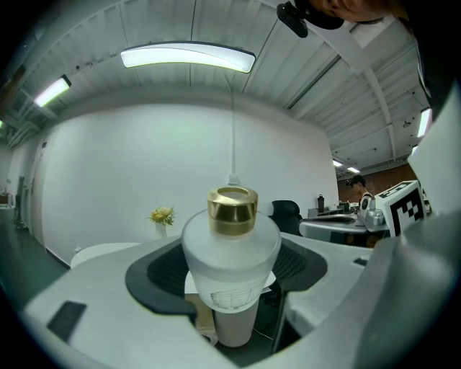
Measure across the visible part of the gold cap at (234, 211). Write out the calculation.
Real size ≈ 2.9 cm
Opposite edges: (207, 211), (256, 211)
Size in pixels = 256 - 207 = 49 px
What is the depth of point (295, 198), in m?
1.076
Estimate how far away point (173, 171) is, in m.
0.796
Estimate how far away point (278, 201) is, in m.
0.909
